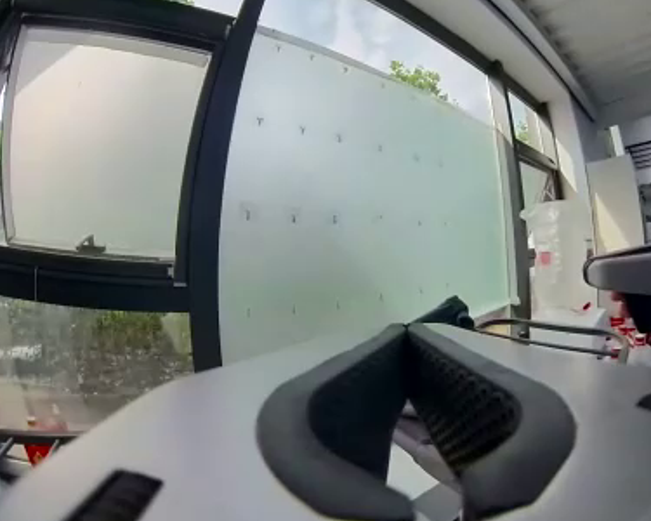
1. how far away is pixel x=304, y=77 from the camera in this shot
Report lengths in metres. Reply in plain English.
The distance from the camera to pixel x=304, y=77 comes out to 0.855m.
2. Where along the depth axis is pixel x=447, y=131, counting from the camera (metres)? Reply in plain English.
Measured from the camera, pixel x=447, y=131 is 1.156m away.
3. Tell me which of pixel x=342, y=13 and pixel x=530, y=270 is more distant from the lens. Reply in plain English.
Between pixel x=342, y=13 and pixel x=530, y=270, the one lying at greater depth is pixel x=530, y=270.
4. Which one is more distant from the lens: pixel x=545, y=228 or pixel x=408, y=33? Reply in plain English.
Out of pixel x=545, y=228 and pixel x=408, y=33, the one further from the camera is pixel x=408, y=33.
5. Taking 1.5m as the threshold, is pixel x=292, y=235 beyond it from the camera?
no
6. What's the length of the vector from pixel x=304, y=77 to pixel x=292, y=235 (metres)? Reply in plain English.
The distance separating pixel x=304, y=77 and pixel x=292, y=235 is roughly 0.599m.
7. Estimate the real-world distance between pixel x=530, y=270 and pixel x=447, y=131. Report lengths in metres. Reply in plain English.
The distance from pixel x=530, y=270 to pixel x=447, y=131 is 1.086m.
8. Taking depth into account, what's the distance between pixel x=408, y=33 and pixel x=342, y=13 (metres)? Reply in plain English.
The distance from pixel x=408, y=33 to pixel x=342, y=13 is 0.430m.
